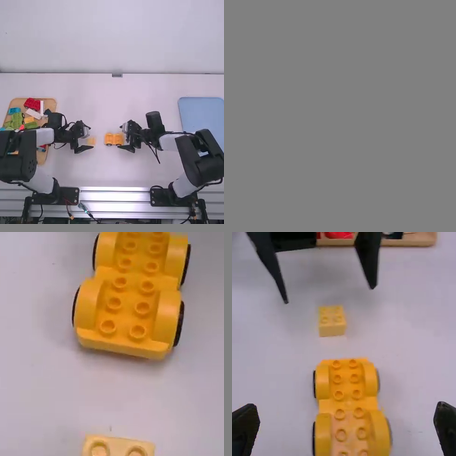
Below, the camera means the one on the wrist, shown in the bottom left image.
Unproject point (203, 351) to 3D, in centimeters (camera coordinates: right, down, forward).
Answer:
(5.5, 0.5, 17.8)

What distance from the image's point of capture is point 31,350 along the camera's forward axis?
0.585 feet

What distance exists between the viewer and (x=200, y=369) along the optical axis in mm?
172

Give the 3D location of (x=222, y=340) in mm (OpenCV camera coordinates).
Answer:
(68, -2, 182)

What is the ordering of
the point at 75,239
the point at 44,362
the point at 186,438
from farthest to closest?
1. the point at 75,239
2. the point at 44,362
3. the point at 186,438

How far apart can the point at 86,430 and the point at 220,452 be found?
6.9cm

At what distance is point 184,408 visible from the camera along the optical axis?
0.160 meters

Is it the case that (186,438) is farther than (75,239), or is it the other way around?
(75,239)

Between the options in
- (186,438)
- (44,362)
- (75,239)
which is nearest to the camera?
(186,438)

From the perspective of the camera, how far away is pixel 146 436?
0.153 m

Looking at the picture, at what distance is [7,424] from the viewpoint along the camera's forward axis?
15.6cm

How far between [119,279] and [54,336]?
53 millimetres

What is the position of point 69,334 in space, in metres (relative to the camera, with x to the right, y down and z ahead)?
(-0.026, -0.006, 0.185)

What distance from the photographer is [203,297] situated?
0.653 feet

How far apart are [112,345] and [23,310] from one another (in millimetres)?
71

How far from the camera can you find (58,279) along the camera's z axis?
0.208m

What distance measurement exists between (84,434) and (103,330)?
5.5cm

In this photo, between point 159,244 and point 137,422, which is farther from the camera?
point 159,244

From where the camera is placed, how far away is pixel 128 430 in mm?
154

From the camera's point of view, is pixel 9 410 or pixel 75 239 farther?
pixel 75 239

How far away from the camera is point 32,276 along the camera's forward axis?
0.209 m

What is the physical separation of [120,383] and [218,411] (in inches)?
2.20

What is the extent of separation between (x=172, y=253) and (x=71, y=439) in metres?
0.121
